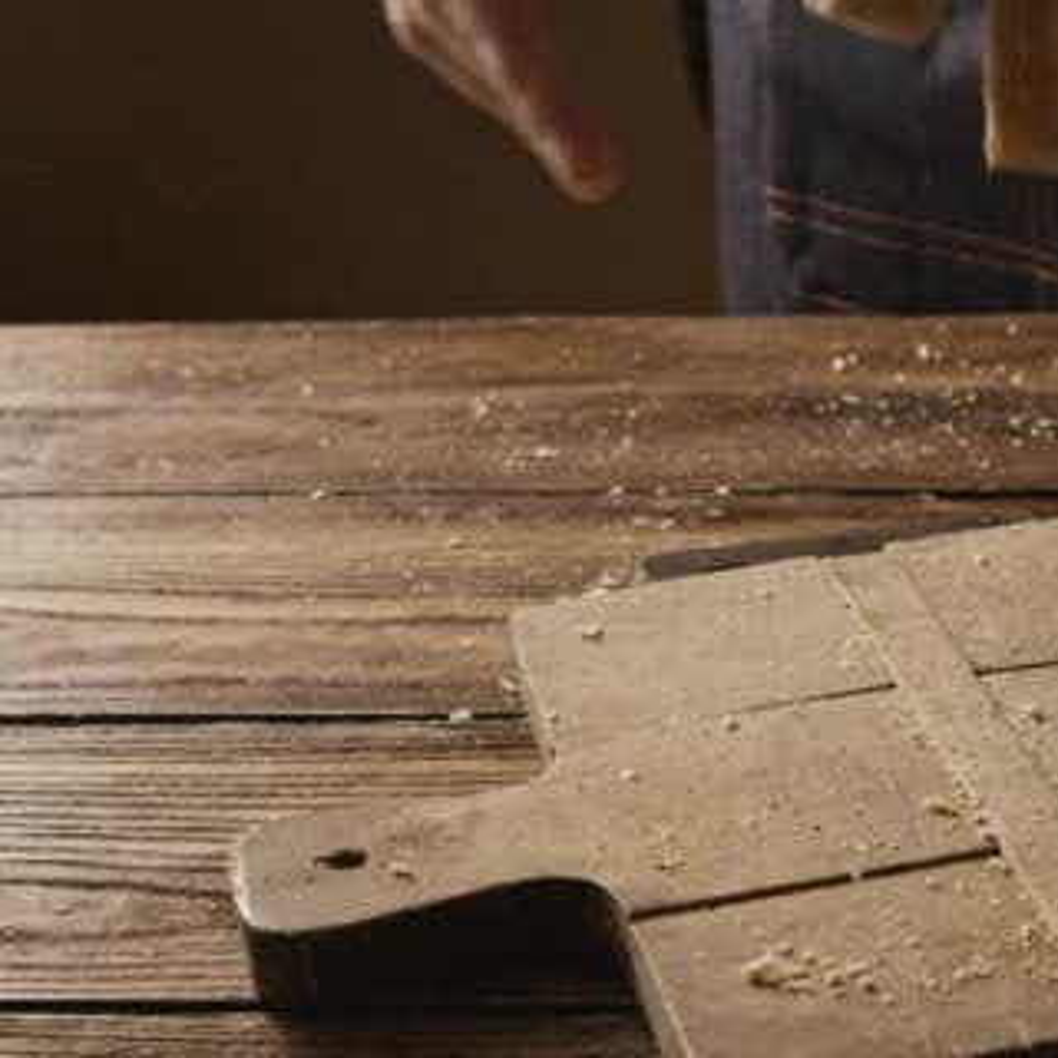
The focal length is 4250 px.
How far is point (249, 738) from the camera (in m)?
1.564
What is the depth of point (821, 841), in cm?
142.7
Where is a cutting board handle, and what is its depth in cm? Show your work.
Position in the image: (381, 877)
Endpoints: (246, 924), (557, 821)
Size in pixels = sqrt((557 - 246)**2 + (924 - 821)**2) = 328 px
Actual size ~ 11.0 cm
Depth = focal length * actual size / size in pixels = 4250 * 11.0 / 328 = 142.5 cm
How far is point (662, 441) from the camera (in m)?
1.824
